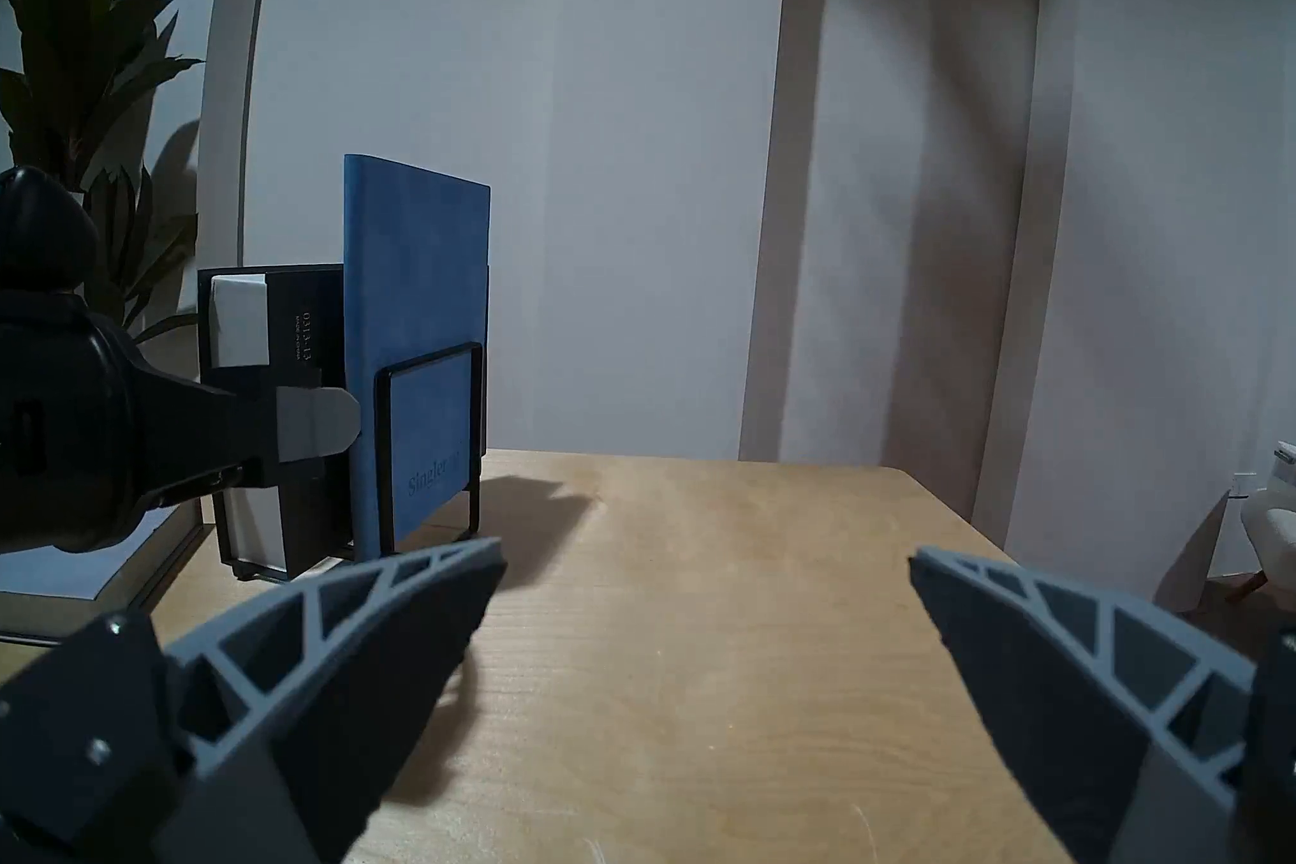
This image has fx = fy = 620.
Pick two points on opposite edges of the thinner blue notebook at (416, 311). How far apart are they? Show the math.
Actual size ≈ 20.8 cm
Edges: (416, 168), (416, 526)
Size in the image = 526 - 168 = 358 px
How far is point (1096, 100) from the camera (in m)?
1.487
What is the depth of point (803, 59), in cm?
156.2
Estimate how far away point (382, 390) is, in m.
0.312
